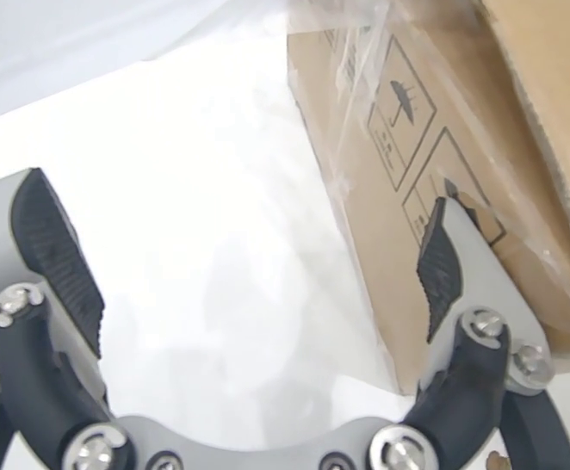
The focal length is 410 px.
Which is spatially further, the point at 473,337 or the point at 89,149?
the point at 89,149

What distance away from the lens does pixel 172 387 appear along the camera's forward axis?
230mm

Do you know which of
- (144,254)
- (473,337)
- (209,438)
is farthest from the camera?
(144,254)

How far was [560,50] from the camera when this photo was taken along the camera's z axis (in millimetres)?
88

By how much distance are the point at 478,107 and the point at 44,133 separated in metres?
0.304

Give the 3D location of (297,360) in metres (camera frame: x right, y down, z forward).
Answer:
(0.007, 0.068, 0.236)

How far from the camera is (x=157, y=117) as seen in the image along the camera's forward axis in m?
0.296

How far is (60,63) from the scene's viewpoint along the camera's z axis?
3.805ft

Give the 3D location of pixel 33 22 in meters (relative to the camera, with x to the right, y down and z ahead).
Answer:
(-0.853, -0.714, 1.231)

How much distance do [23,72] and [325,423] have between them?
4.508ft

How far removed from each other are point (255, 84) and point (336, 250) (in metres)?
0.145

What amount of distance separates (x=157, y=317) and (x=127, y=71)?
0.203 metres

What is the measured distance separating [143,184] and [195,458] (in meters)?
0.237

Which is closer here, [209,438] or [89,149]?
[209,438]

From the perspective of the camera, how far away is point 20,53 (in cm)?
117.5

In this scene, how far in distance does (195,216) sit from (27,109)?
0.172 meters

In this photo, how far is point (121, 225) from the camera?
26.4 centimetres

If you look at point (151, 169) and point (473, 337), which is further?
point (151, 169)

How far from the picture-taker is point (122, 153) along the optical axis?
0.934 ft

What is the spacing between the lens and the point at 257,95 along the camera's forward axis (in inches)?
12.03

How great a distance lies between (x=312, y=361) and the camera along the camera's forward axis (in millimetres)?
235

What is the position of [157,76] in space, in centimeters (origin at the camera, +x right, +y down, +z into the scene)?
(-10.2, -12.8, 31.1)

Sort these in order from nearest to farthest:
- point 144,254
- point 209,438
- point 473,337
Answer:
1. point 473,337
2. point 209,438
3. point 144,254
